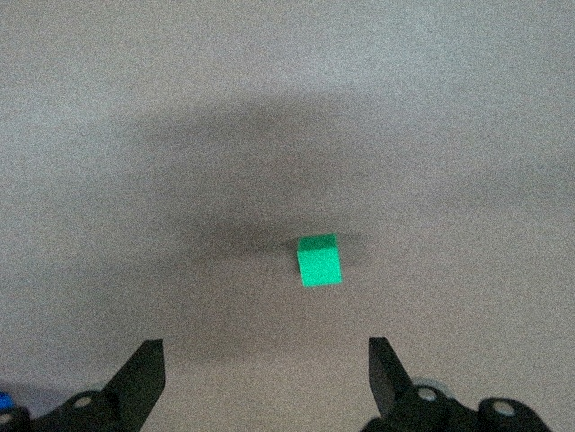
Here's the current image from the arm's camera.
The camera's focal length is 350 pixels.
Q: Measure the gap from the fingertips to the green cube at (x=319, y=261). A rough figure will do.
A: Measured from the fingertips, the green cube at (x=319, y=261) is 163 millimetres away.
